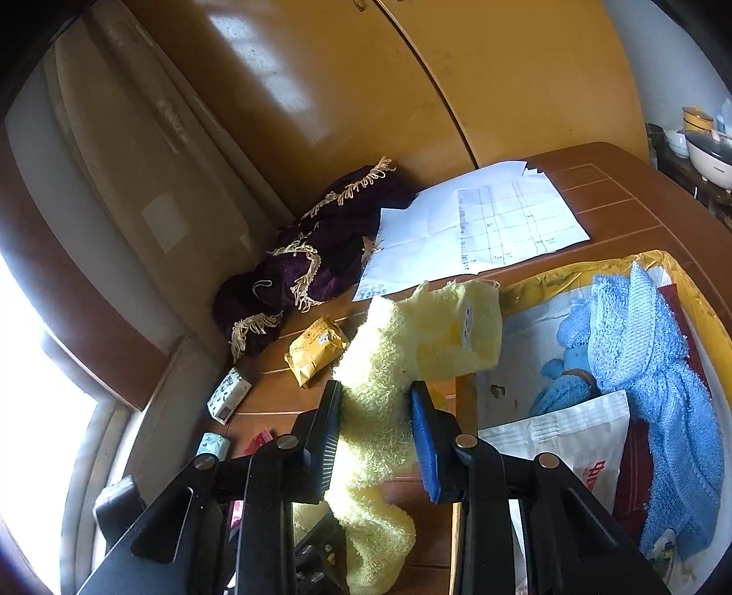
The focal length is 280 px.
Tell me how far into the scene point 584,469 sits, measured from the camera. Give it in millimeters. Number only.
77
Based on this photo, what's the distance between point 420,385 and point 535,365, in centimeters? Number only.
11.0
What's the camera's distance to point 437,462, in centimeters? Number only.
7.2
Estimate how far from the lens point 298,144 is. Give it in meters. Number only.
0.475
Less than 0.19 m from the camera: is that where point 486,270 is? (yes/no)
no
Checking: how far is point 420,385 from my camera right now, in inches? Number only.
4.7
